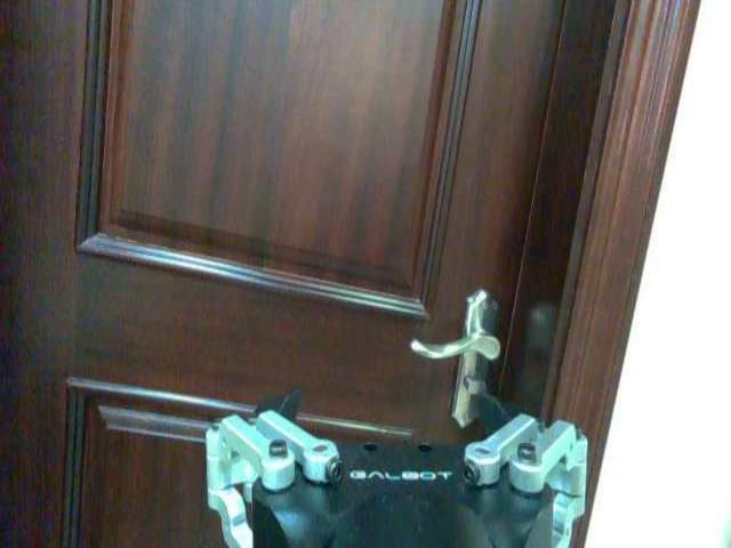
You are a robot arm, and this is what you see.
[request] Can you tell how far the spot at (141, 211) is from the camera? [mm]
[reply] 438 millimetres
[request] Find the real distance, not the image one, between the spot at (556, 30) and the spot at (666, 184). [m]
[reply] 0.193 metres
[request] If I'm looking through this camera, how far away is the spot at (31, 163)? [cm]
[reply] 40.9 centimetres
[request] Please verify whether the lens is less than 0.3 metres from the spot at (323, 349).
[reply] No
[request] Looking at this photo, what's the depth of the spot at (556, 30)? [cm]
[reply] 47.0 centimetres
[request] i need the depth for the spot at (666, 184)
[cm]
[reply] 41.8 centimetres
